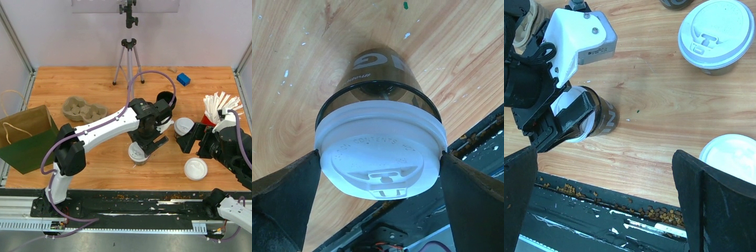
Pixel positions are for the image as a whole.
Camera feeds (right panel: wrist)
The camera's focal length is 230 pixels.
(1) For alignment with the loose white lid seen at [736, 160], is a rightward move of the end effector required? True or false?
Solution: true
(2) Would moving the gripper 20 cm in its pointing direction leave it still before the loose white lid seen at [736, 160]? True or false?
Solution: false
